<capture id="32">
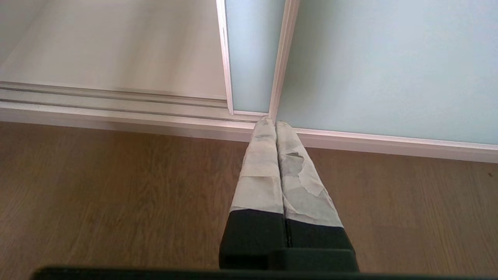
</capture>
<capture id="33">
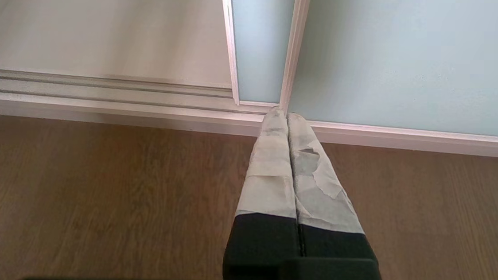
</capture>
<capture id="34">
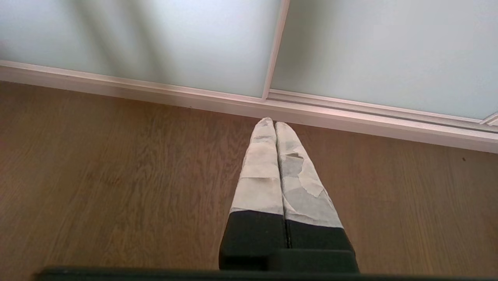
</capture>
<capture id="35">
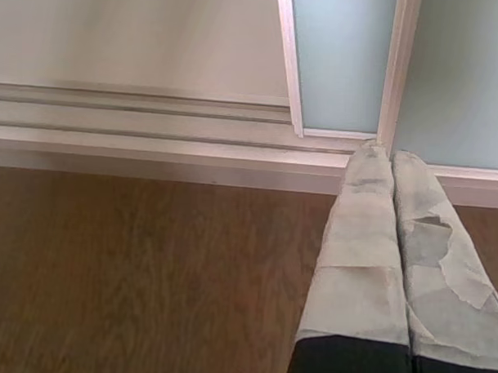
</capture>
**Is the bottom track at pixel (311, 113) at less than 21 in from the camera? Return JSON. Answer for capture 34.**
{"result": false}

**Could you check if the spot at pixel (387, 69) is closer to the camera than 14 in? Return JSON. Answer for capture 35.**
{"result": false}

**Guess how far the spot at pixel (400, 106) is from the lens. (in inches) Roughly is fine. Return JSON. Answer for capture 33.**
{"result_in": 24}

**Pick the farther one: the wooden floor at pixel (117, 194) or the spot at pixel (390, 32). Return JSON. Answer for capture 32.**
{"result": "wooden floor at pixel (117, 194)"}

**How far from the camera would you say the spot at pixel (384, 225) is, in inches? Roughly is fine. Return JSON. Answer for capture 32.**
{"result_in": 29}

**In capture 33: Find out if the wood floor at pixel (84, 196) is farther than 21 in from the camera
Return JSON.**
{"result": true}

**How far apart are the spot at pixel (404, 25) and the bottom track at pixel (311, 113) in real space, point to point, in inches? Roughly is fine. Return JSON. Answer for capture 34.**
{"result_in": 14}

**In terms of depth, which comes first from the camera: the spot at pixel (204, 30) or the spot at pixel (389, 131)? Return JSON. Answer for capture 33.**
{"result": "spot at pixel (389, 131)"}

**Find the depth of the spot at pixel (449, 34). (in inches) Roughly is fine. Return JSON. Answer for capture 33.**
{"result_in": 17}

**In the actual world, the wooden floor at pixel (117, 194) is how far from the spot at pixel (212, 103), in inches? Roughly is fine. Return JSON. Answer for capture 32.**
{"result_in": 15}

